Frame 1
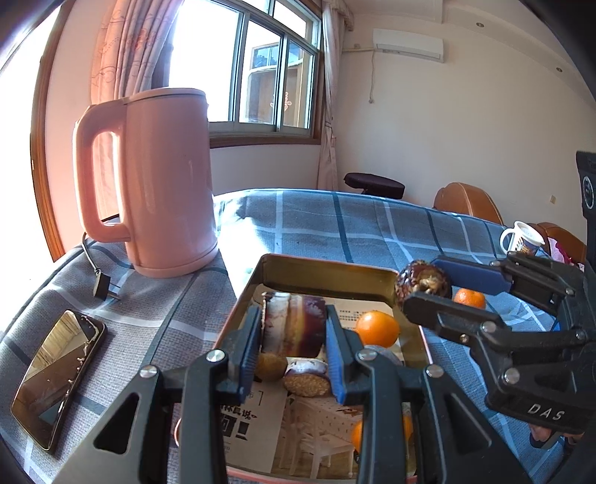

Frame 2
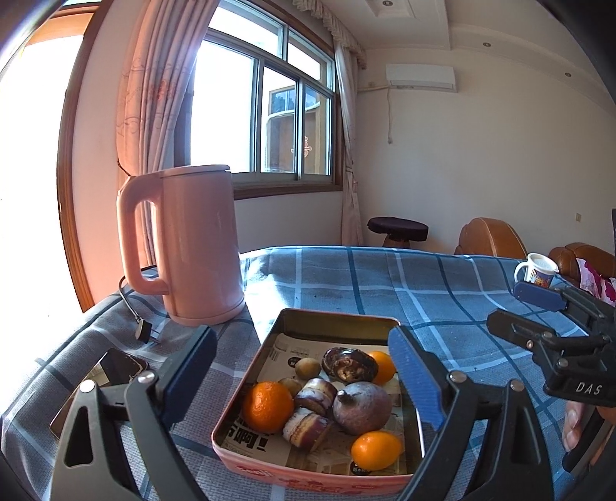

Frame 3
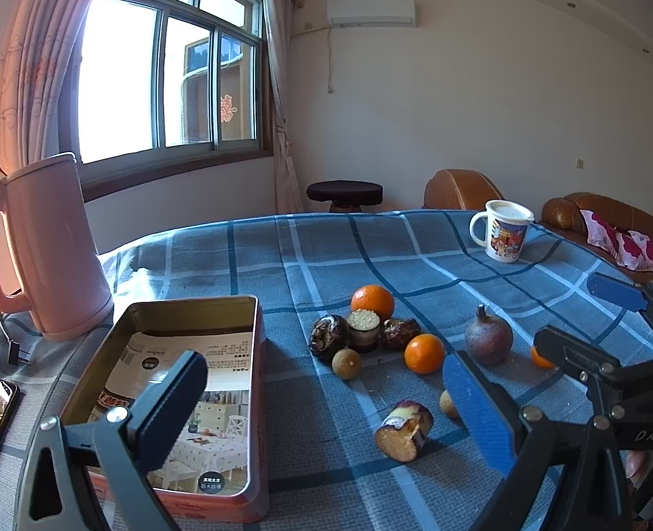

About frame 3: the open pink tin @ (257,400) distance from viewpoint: 17.1 centimetres
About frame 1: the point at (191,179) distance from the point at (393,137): 250.6 centimetres
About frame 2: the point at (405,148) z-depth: 217.5 centimetres
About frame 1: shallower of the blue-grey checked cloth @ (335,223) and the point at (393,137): the blue-grey checked cloth @ (335,223)
